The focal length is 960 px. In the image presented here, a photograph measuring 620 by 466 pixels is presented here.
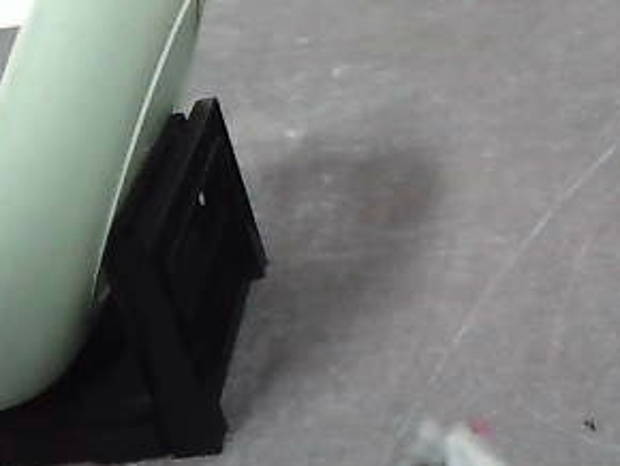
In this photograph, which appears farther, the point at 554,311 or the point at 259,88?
the point at 259,88

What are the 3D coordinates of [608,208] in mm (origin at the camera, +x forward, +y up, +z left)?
(397, 11, -126)

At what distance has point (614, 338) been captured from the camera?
32.4 cm

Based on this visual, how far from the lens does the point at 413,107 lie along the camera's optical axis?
52.8 centimetres

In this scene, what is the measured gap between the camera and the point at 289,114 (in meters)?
0.55

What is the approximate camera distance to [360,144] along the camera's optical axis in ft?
1.65

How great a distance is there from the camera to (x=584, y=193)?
0.41 m

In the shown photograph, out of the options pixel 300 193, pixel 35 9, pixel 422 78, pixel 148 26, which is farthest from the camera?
pixel 422 78

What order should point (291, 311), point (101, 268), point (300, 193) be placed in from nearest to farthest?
point (101, 268) → point (291, 311) → point (300, 193)

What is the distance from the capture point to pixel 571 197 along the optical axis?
411 millimetres

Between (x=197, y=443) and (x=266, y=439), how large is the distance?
0.072 ft

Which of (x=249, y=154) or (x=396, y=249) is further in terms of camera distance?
(x=249, y=154)

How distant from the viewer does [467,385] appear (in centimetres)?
32.2

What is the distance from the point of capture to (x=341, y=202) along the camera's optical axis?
45.4 cm

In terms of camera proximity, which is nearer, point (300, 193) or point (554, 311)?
point (554, 311)

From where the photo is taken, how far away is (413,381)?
33.1cm

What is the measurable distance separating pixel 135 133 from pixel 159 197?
3.6 centimetres

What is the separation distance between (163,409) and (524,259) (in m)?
0.15

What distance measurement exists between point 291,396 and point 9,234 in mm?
128

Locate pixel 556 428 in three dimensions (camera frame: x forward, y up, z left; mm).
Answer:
(294, -62, -77)

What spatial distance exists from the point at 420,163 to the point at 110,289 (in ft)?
0.69

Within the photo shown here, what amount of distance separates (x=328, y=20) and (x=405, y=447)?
43.4cm

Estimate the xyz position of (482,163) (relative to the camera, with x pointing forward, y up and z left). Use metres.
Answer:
(0.457, 0.034, -0.082)
